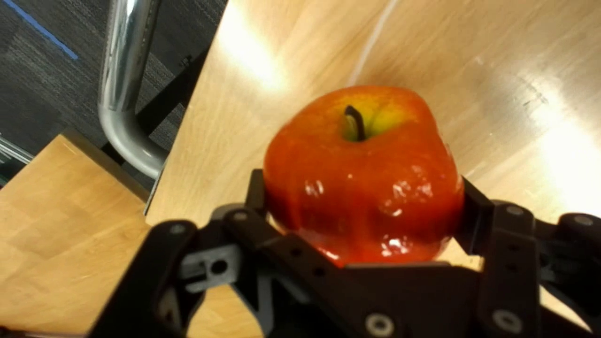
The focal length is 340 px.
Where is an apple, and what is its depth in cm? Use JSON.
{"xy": [364, 182], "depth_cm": 11.8}
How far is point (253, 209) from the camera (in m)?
0.124
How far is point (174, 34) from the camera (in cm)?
102.3
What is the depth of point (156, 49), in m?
1.066
